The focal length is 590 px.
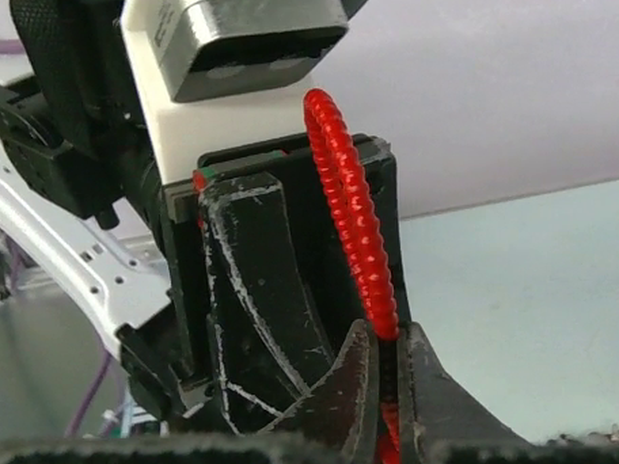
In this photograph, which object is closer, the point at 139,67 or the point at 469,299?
the point at 139,67

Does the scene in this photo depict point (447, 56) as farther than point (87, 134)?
Yes

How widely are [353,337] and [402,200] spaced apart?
2.244 feet

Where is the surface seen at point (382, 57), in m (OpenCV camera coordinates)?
(0.084, -0.198, 0.672)

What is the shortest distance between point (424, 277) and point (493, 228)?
0.12 meters

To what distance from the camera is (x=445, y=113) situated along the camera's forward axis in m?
0.72

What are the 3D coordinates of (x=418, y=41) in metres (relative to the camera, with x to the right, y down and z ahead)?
(0.125, -0.216, 0.664)

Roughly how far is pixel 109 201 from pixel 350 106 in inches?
17.98

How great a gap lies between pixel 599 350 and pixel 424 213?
337mm

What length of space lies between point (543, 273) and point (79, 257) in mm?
458

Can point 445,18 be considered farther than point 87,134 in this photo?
Yes

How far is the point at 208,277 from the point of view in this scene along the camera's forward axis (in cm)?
19.5

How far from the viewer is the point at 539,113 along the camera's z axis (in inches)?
28.78

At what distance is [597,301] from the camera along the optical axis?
22.64 inches

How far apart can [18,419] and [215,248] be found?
52.4 centimetres

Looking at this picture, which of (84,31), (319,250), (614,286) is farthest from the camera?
(614,286)

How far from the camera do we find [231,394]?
203mm

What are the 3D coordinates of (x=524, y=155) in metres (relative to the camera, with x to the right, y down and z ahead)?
(0.292, -0.105, 0.768)

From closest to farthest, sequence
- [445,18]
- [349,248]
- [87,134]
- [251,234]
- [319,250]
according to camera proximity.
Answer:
[349,248]
[251,234]
[319,250]
[87,134]
[445,18]

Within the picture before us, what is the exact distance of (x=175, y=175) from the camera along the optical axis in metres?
0.18

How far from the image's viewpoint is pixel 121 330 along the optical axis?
43.9 cm

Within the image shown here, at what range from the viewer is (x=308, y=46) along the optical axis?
15.8 centimetres

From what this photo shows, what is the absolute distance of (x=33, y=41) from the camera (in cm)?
23.3
